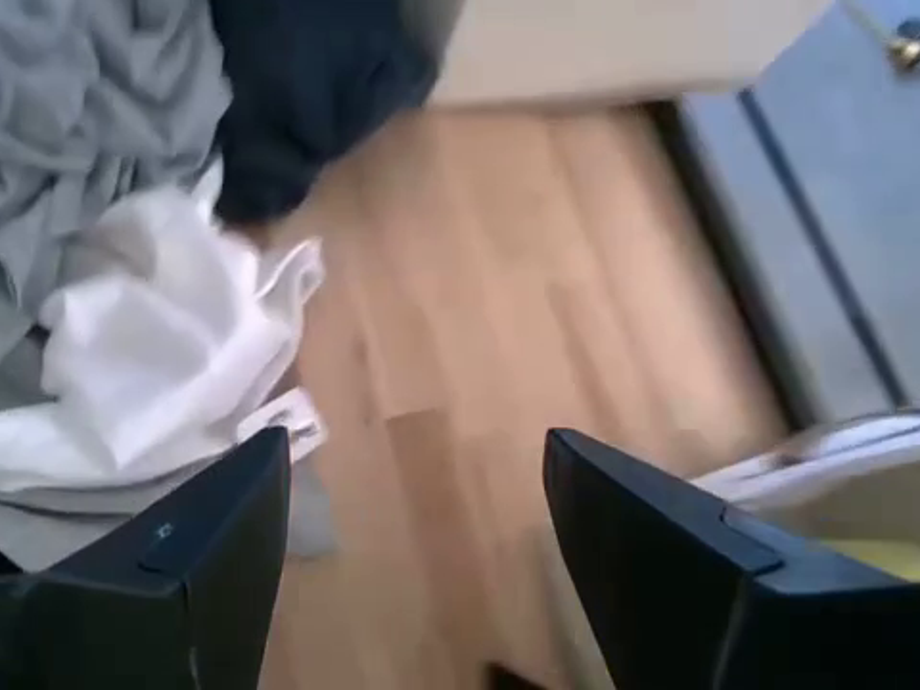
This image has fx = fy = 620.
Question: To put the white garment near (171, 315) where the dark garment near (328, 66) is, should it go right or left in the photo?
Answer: Right.

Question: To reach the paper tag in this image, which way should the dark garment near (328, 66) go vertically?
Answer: Down.

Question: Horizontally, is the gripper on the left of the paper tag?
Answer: No.

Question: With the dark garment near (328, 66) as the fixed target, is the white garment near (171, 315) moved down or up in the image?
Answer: Up.

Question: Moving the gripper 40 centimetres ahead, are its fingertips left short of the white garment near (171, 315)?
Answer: No.

